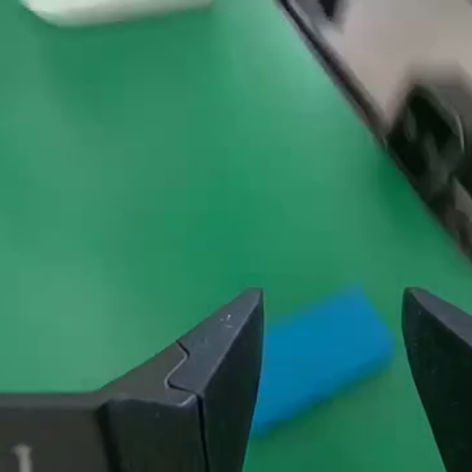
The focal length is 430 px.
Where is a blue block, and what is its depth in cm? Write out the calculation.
Position in the image: (323, 353)
Edge pixels: (284, 320), (328, 397)
Apparent span = √((328 - 284)² + (397 - 320)²) = 89 px
True span ≈ 3.2 cm
Distance = focal length · true span / apparent span = 430 · 3.2 / 89 = 15.5 cm
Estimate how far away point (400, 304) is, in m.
0.183
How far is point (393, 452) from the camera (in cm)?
15.0
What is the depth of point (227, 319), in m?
0.086
